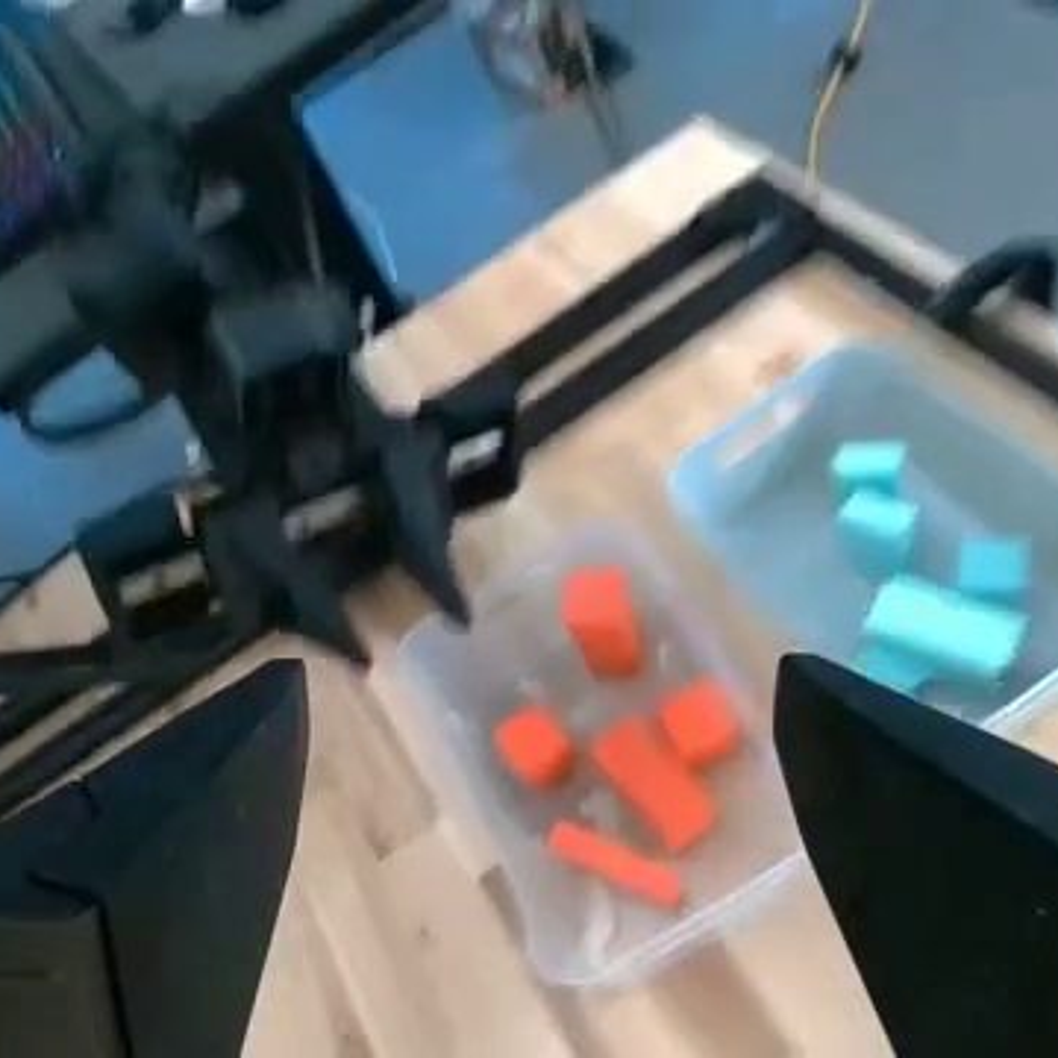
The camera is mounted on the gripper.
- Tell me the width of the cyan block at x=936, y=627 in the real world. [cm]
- About 3.6 centimetres.
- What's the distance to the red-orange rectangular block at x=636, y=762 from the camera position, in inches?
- About 18.5 inches.
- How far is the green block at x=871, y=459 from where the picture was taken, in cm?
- About 48.3 centimetres.
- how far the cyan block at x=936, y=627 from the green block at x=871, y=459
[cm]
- About 9.1 centimetres.
